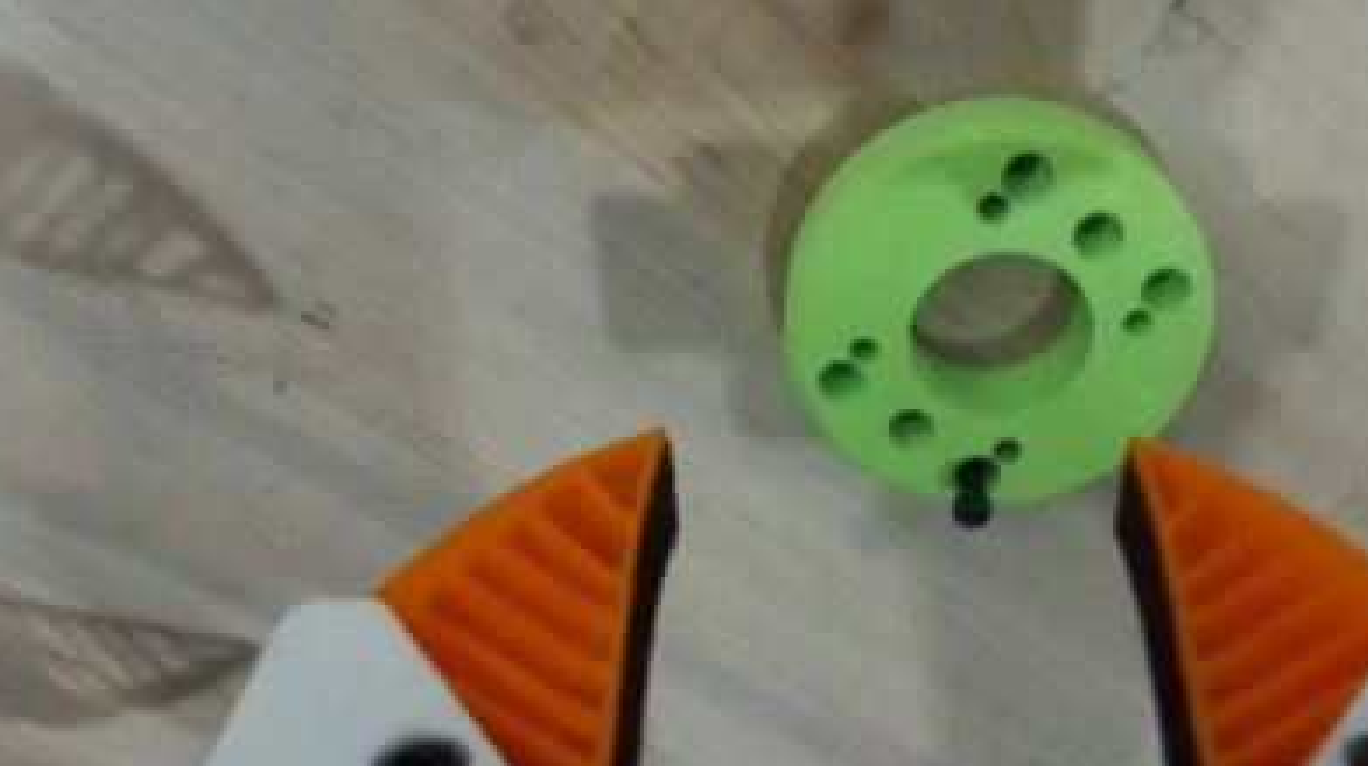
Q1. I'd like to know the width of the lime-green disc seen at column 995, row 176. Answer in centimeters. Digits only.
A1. 8.6

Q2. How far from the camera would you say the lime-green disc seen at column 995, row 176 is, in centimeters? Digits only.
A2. 24.1

